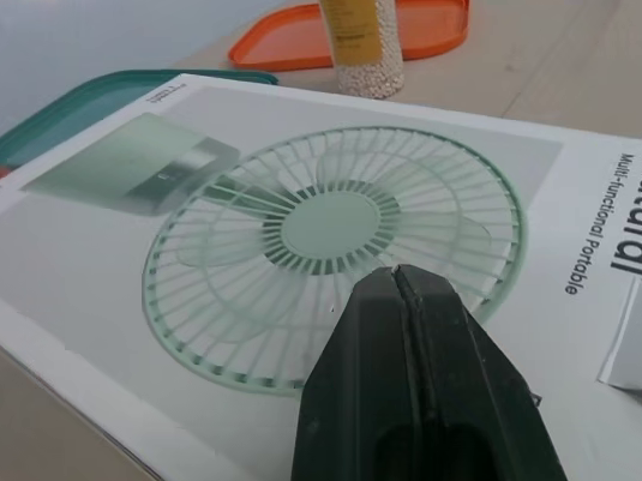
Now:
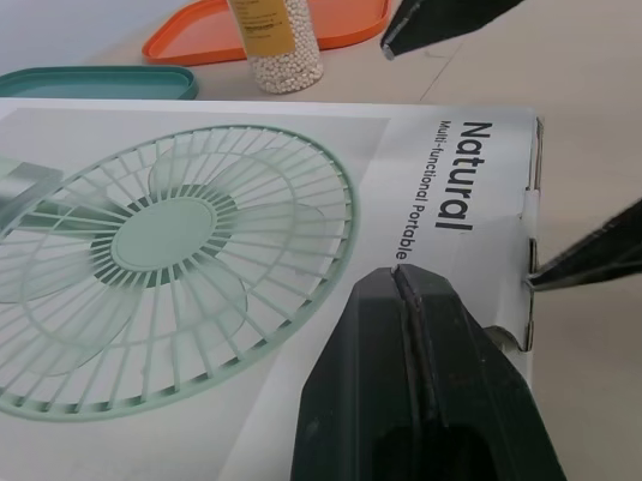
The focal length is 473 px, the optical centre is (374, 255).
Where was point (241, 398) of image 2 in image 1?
hidden
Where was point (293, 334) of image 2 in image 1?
hidden
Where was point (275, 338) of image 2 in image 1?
hidden
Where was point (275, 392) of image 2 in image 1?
hidden
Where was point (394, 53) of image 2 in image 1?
moved
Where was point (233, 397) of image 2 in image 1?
hidden
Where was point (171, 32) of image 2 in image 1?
[250, 40]
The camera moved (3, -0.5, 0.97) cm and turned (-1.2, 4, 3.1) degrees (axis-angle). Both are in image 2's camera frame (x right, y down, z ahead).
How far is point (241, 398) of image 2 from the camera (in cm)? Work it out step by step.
In image 1: hidden, so can't triangulate
Depth ≈ 9.4 cm
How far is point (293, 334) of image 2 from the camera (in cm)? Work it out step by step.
In image 1: hidden, so can't triangulate
Depth ≈ 10.2 cm
